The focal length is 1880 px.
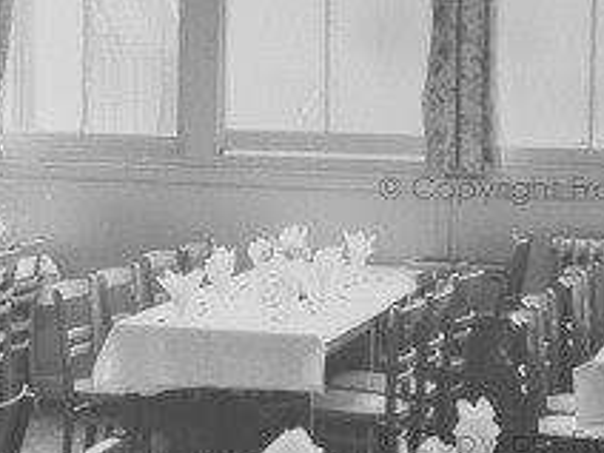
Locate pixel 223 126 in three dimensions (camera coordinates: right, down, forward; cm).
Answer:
(-48, -61, 1147)

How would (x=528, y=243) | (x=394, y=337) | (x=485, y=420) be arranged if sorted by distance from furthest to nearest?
(x=528, y=243), (x=394, y=337), (x=485, y=420)

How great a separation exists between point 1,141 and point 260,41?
174 cm

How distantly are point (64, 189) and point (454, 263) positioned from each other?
250 cm

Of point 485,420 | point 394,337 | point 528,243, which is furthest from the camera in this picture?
point 528,243

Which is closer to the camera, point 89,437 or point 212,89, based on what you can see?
point 89,437

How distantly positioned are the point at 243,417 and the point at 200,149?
3036 millimetres

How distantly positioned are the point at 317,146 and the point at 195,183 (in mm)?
779

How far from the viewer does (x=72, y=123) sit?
11771 mm

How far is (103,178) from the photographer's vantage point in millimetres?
11480

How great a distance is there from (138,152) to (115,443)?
674cm

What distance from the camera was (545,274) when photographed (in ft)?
36.1

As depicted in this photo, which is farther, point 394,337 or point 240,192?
point 240,192

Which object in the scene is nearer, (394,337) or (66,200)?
(394,337)

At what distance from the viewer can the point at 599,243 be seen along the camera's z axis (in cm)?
1077

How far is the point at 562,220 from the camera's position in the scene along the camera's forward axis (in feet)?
36.0

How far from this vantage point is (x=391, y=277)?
1027 cm

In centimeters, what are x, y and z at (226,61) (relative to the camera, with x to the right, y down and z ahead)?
(-46, -101, 1145)

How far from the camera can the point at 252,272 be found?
413 inches

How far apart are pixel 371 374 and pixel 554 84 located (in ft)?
8.84

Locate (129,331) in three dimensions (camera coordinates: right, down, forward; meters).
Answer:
(-0.79, 0.48, 8.56)

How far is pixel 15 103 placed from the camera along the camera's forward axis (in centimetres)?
1182

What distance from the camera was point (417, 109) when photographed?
37.1ft
